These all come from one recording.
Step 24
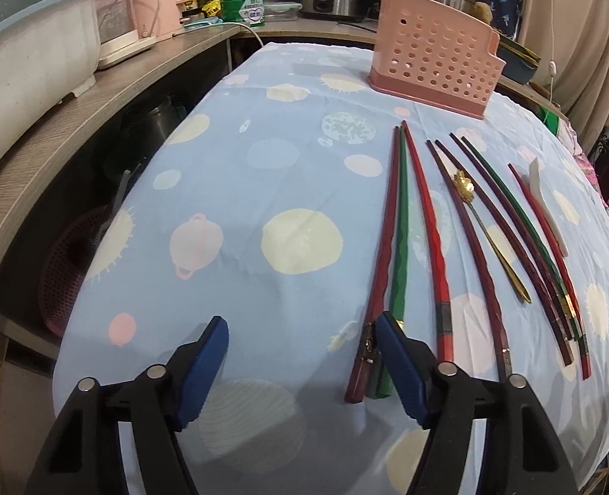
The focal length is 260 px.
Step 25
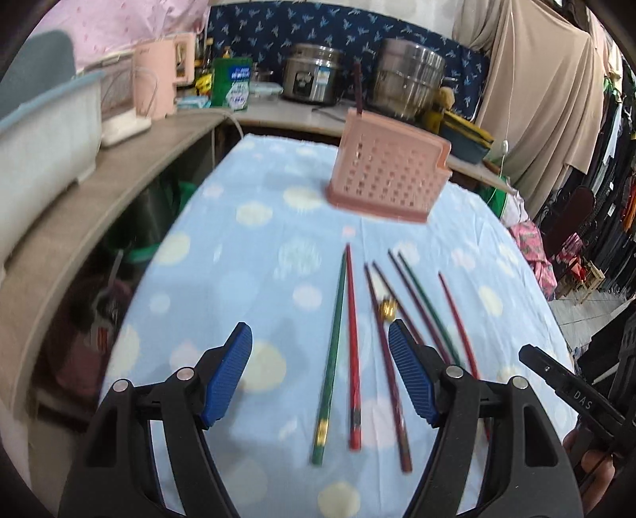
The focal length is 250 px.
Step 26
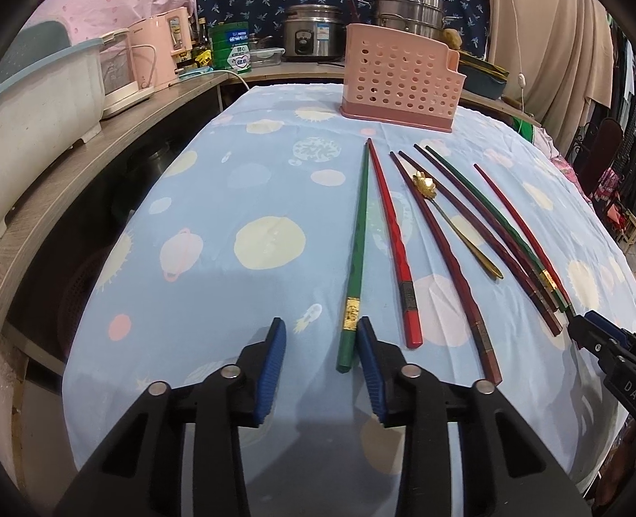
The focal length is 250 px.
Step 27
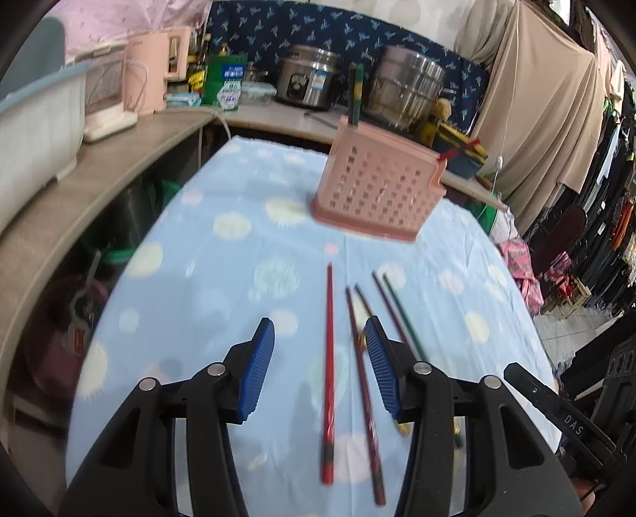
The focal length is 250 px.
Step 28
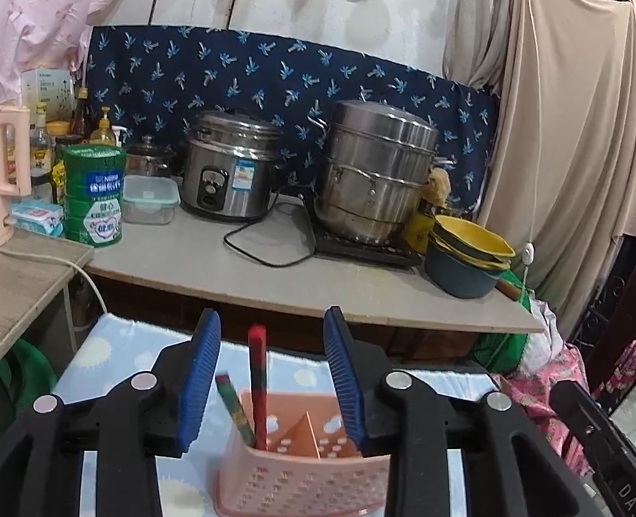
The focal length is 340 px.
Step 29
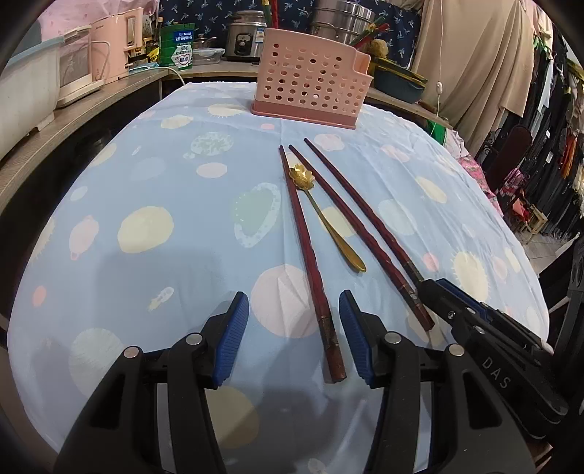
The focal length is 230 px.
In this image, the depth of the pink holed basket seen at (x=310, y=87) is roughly 0.288 m.
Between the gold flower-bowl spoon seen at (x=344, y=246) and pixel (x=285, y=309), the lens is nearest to pixel (x=285, y=309).
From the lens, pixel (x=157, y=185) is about 0.174 m away.
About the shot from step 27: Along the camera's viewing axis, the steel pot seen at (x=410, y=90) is 0.661 m out.
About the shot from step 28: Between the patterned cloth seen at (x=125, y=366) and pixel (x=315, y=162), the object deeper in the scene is pixel (x=315, y=162).
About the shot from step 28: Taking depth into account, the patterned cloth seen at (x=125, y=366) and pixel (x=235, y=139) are 0.579 m apart.
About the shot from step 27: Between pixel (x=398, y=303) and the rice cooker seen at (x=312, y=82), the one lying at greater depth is the rice cooker seen at (x=312, y=82).
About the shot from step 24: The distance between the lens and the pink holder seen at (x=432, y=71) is 0.251 m.
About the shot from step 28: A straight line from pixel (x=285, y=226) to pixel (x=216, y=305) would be 0.385 m long.
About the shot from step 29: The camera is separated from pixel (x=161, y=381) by 0.061 m.
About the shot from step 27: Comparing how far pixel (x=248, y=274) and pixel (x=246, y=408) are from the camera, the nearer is pixel (x=246, y=408).
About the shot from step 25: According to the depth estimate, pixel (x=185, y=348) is 0.184 m from the camera.
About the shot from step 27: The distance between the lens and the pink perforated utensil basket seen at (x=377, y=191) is 0.319 m.
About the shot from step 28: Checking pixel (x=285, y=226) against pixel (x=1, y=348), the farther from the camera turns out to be pixel (x=285, y=226).
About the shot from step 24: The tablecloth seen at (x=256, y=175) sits 0.184 m from the camera.
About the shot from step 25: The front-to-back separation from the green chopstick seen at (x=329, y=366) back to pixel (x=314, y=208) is 0.151 m.
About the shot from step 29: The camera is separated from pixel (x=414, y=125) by 0.535 m.
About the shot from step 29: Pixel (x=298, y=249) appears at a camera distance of 0.158 m.
